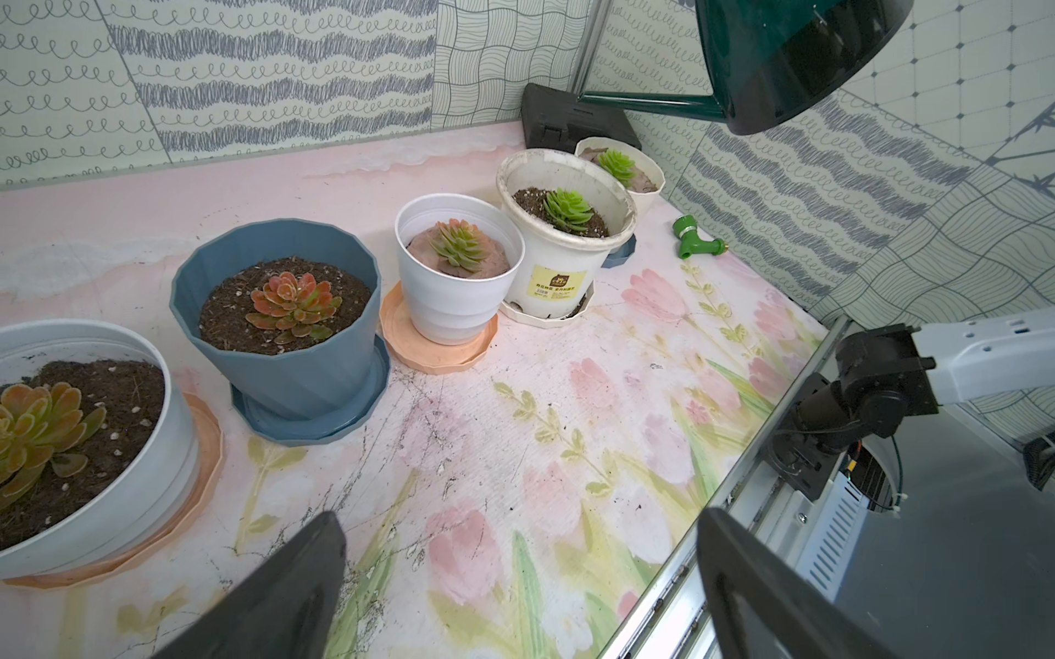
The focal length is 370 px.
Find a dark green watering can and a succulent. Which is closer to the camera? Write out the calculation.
Dark green watering can: at (782, 49), depth ~ 34.2 cm
Succulent: at (294, 303), depth ~ 29.3 cm
Depths: 29.3 < 34.2
Closer to the camera: succulent
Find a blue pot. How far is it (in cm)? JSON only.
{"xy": [305, 383], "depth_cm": 27.7}
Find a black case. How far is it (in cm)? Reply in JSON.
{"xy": [562, 119], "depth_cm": 73.2}
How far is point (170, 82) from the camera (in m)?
0.47
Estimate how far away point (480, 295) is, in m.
0.35
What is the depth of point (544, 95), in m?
0.79
